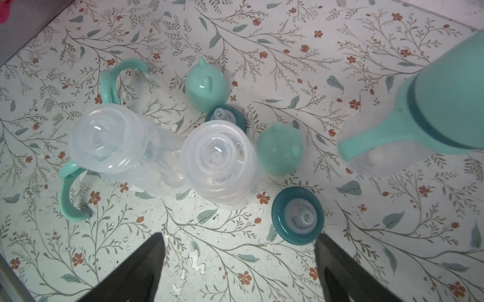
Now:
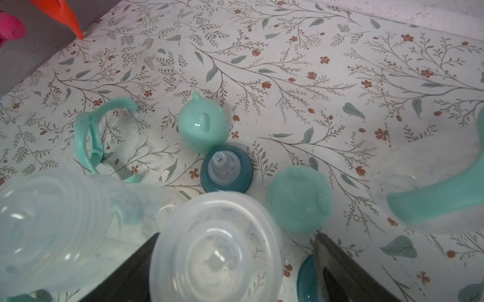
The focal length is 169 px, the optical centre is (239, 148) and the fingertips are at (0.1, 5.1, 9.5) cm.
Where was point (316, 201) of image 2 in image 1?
[290, 149]
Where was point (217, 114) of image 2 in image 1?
[219, 78]
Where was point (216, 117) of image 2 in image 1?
[218, 81]
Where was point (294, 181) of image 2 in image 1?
[275, 134]
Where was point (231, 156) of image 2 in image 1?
[229, 114]
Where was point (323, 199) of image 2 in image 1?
[295, 147]
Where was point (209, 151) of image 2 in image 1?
[211, 111]
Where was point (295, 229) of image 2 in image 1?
[274, 170]
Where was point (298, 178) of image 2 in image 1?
[279, 131]
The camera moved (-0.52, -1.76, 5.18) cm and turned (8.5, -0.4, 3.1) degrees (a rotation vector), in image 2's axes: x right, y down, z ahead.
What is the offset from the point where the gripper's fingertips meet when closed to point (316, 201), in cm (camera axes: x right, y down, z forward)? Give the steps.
Same point in image 1: (290, 149)
Lens distortion: small, but non-square pixels can throw off triangulation
Estimated depth: about 15.6 cm
Right of the camera: about 7.1 cm
Down from the camera: about 4.6 cm
Offset = (right, down, depth) - fingertips = (7.1, 4.6, 15.6) - (0.1, 5.1, 9.5) = (7.0, -0.5, 6.1) cm
Between the fingers? no
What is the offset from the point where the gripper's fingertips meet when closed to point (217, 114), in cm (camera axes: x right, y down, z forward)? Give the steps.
Same point in image 1: (219, 78)
Lens distortion: small
Without the rotation = (219, 78) rotated by (-8.5, 0.4, -3.1) degrees = (218, 107)
Disparity in y = 107 - 114 = -7 px, too small to triangulate
Estimated depth: about 21.2 cm
Right of the camera: about -2.8 cm
Down from the camera: about -4.0 cm
Offset = (right, down, depth) - fingertips = (-2.8, -4.0, 21.2) - (0.1, 5.1, 9.5) = (-2.9, -9.1, 11.7) cm
Between the fingers? no
